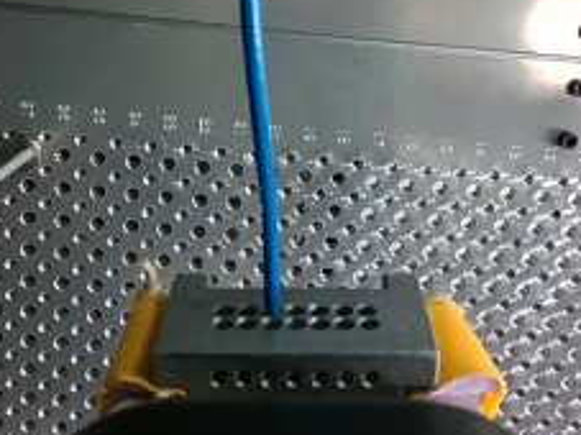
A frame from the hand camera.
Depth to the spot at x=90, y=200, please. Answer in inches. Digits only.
17.7
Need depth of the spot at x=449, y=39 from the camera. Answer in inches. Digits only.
16.8
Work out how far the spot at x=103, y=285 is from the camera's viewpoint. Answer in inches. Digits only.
18.4
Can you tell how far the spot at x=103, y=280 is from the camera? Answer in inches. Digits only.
18.4
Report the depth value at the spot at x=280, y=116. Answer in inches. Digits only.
17.2
